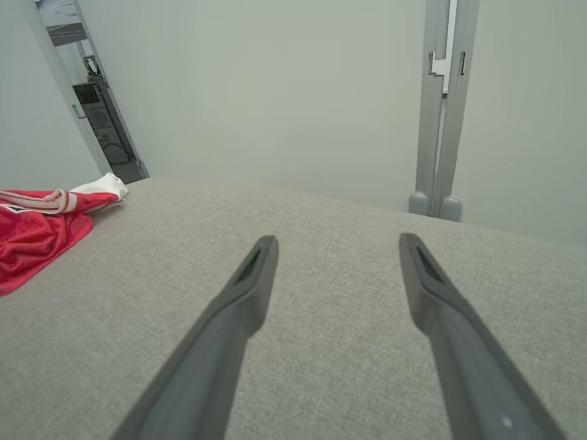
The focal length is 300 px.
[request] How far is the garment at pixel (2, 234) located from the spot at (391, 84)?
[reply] 59.6 cm
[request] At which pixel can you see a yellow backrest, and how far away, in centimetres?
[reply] no yellow backrest in view
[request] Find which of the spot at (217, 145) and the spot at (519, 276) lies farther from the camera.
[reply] the spot at (217, 145)
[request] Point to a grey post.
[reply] (440, 110)
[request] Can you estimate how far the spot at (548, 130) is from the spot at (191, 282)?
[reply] 56.1 cm
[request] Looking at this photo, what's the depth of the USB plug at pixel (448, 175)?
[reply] not in the image
